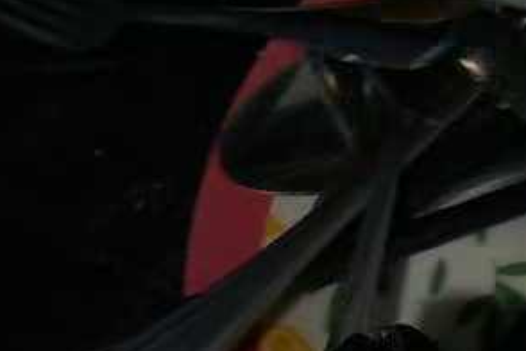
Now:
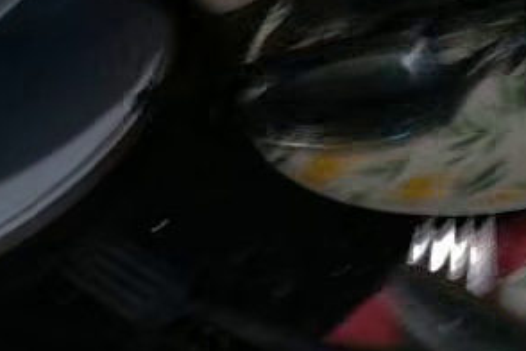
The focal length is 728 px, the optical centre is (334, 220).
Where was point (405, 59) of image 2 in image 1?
out of view
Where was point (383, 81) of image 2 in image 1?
out of view
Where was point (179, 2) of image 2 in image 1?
out of view
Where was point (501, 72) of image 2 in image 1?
out of view
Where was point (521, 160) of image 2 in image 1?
out of view
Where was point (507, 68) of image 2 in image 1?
out of view
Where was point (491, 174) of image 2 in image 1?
out of view
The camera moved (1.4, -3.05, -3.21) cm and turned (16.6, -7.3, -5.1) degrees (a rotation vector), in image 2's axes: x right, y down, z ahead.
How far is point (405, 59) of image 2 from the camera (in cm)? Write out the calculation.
In image 1: out of view, so can't triangulate
Estimated depth ≈ 23.1 cm
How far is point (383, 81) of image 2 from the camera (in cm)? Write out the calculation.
In image 1: out of view, so can't triangulate
Estimated depth ≈ 22.9 cm
